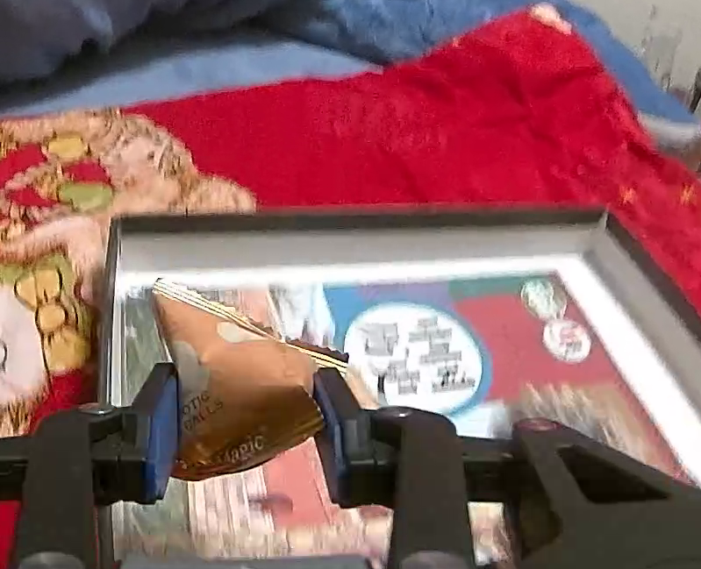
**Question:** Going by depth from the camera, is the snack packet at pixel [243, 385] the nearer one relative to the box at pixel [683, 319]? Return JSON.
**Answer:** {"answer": true}

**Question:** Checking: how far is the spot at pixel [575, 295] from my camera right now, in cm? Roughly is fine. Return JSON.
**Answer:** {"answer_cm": 40}

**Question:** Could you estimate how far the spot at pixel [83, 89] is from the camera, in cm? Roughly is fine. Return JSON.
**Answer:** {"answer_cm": 55}

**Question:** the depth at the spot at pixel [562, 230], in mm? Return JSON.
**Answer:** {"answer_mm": 419}

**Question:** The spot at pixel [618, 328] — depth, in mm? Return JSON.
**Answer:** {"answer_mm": 380}

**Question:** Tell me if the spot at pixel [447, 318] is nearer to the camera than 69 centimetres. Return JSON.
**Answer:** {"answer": true}

